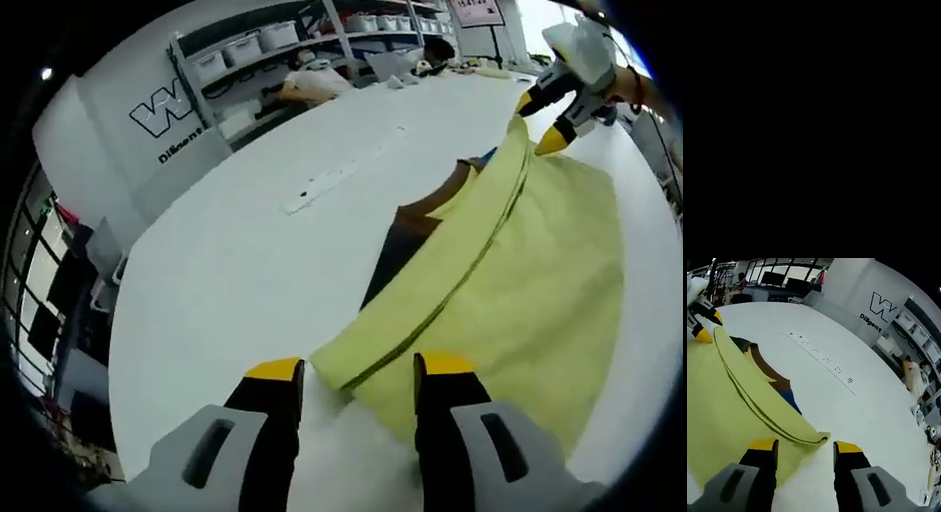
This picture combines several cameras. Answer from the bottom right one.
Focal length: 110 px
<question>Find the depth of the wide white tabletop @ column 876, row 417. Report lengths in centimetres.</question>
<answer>roughly 25.5 cm</answer>
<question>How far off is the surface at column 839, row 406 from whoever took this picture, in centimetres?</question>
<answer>roughly 21.8 cm</answer>
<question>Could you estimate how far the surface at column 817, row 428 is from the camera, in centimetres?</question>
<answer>roughly 16.8 cm</answer>
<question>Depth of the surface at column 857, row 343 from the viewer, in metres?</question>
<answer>roughly 0.618 m</answer>
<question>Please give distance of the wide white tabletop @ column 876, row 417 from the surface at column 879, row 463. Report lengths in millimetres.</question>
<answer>roughly 122 mm</answer>
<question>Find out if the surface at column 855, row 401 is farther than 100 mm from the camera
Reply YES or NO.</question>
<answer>YES</answer>
